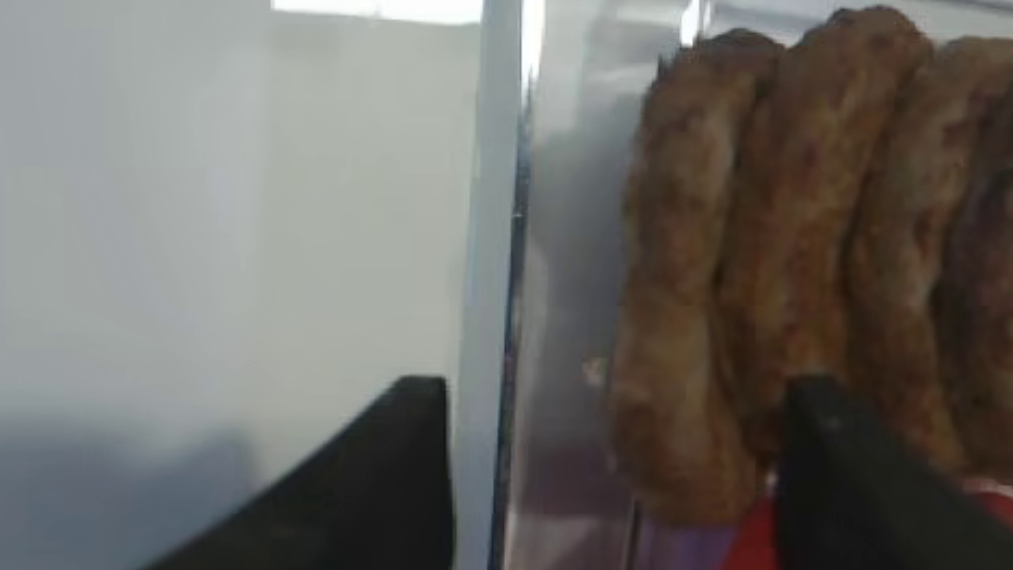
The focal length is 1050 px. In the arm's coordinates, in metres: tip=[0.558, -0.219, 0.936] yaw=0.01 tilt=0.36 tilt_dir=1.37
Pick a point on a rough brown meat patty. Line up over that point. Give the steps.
Rough brown meat patty: at (687, 464)
Spot straight below the gripper: (599, 400)
Error right in the picture ≈ 0.014 m
Error up in the picture ≈ -0.010 m
Picture right, in the arm's axes = (cos(yaw), sin(yaw)) = (cos(0.01), sin(0.01)) = (1.000, 0.010)
Picture up, in the arm's axes = (-sin(yaw), cos(yaw)) = (-0.010, 1.000)
Move = error right · picture right + error up · picture up = 0.014 · (1.000, 0.010) + (-0.010) · (-0.010, 1.000) = (0.014, -0.010) m
Target = tip + move = (0.558, -0.219) + (0.014, -0.010) = (0.572, -0.229) m
Distance to move = √(0.014² + (-0.010)²) = 0.017 m
Lined up before the move (within 0.02 m)? 0.017 < 0.02, so yes
